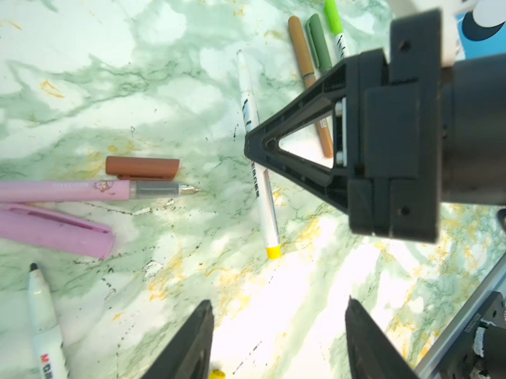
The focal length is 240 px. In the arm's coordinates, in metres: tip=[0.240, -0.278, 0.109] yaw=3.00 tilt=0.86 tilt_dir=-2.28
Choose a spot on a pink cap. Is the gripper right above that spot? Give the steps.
Pink cap: pixel (43, 230)
Spot straight below the gripper: (204, 275)
Error right in the image ≈ -0.089 m
Error up in the image ≈ 0.030 m
Image right, in the arm's axes = (cos(yaw), sin(yaw)) = (cos(3.00), sin(3.00)) = (-0.990, 0.141)
Image up, in the arm's axes = (-sin(yaw), cos(yaw)) = (-0.141, -0.990)
Move = error right × image right + error up × image up = -0.089 × (-0.990, 0.141) + 0.030 × (-0.141, -0.990) = (0.084, -0.042) m
New position = tip + move = (0.240, -0.278) + (0.084, -0.042) = (0.324, -0.320) m
Length of the move = √(0.084² + (-0.042)²) = 0.094 m
Lined up (within 0.02 m)? 0.094 ≥ 0.02, so no
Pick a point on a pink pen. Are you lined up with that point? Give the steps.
Pink pen: pixel (28, 192)
Spot straight below the gripper: (204, 275)
Error right in the image ≈ -0.098 m
Error up in the image ≈ 0.049 m
Image right, in the arm's axes = (cos(yaw), sin(yaw)) = (cos(3.00), sin(3.00)) = (-0.990, 0.141)
Image up, in the arm's axes = (-sin(yaw), cos(yaw)) = (-0.141, -0.990)
Move = error right × image right + error up × image up = -0.098 × (-0.990, 0.141) + 0.049 × (-0.141, -0.990) = (0.090, -0.062) m
New position = tip + move = (0.240, -0.278) + (0.090, -0.062) = (0.330, -0.340) m
Length of the move = √(0.090² + (-0.062)²) = 0.109 m
Lined up (within 0.02 m)? 0.109 ≥ 0.02, so no
